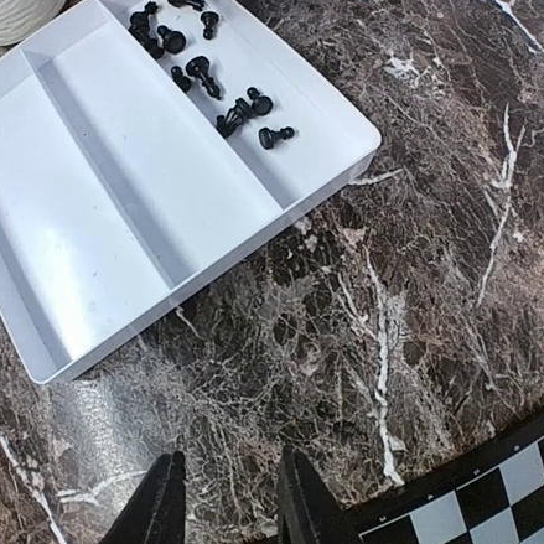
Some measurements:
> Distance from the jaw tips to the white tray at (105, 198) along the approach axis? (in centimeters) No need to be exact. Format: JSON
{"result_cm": 22}
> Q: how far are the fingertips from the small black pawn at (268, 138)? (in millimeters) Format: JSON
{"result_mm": 231}
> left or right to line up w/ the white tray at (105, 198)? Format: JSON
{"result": "left"}
